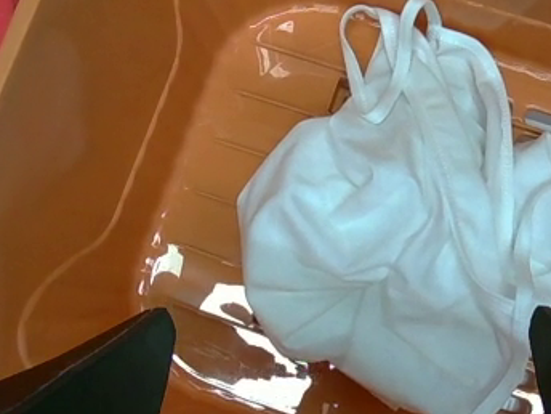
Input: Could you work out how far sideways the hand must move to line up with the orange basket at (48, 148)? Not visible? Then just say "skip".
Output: Estimate: 123 millimeters left.
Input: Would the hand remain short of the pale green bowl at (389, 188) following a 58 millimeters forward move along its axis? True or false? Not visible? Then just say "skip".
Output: skip
